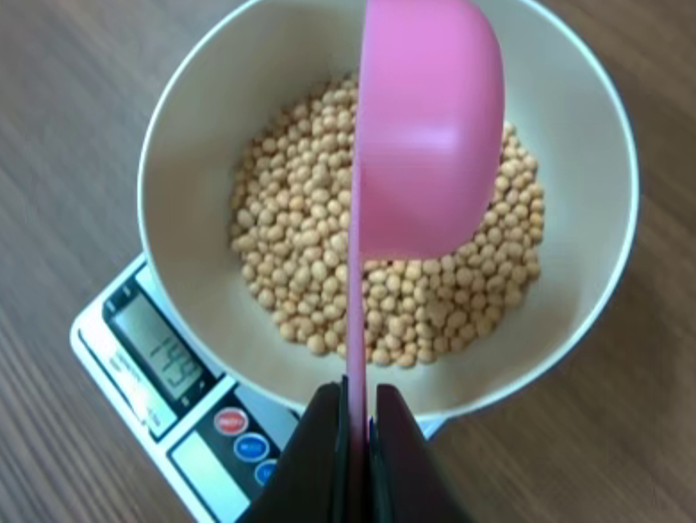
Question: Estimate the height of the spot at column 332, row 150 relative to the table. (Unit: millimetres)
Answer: approximately 63mm

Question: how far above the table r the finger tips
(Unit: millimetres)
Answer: approximately 180mm

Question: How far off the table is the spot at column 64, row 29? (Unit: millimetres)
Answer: approximately 0mm

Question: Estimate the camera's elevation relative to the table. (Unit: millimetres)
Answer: approximately 281mm

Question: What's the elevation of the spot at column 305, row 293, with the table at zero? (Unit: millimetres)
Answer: approximately 54mm

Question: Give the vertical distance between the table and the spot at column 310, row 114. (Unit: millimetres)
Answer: approximately 58mm

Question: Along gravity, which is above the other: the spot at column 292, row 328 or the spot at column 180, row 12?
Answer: the spot at column 292, row 328

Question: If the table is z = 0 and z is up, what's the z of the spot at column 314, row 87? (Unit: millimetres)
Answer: approximately 57mm

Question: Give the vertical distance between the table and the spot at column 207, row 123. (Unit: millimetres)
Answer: approximately 80mm

